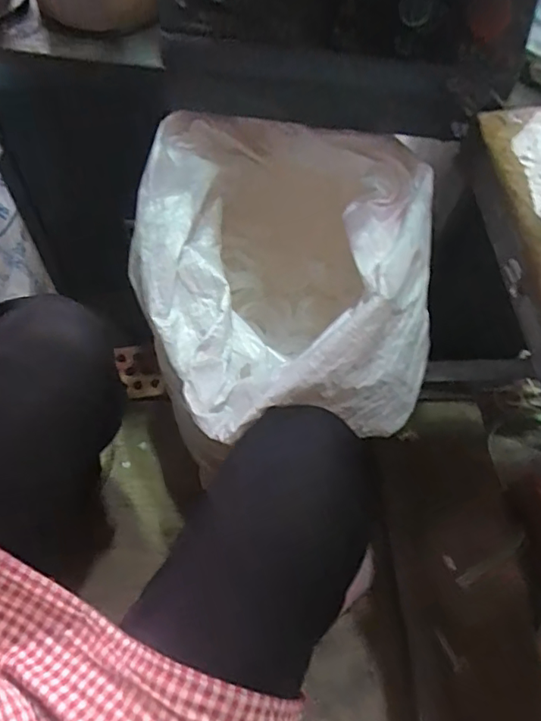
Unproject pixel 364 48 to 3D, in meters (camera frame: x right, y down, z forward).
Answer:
(0.089, -0.296, 0.505)

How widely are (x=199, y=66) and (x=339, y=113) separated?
162 mm

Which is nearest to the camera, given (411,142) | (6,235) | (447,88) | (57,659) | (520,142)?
(57,659)

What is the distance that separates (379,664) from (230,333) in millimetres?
583

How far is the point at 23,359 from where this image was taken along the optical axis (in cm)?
45.9

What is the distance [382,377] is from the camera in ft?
1.75

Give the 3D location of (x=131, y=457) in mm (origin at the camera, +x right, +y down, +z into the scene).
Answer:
(-231, 162, 904)

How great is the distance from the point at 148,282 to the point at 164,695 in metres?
0.36

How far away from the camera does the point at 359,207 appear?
1.958 feet

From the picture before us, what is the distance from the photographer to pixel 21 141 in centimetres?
73.7

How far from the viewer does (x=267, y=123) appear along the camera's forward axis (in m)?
0.59

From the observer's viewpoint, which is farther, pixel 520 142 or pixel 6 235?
pixel 6 235

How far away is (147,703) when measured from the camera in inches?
14.13

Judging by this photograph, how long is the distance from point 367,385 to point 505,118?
0.871ft

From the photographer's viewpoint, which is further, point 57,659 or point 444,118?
point 444,118

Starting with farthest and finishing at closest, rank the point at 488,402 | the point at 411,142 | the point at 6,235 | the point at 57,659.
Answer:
the point at 488,402
the point at 6,235
the point at 411,142
the point at 57,659

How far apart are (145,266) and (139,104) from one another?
0.25m

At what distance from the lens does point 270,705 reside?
0.36 metres

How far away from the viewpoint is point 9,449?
0.55 m

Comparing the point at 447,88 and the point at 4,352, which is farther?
the point at 447,88

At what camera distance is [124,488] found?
35.20 inches

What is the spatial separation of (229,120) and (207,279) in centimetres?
18.5

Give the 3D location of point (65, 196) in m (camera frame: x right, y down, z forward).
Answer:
(-0.324, -0.260, 0.853)
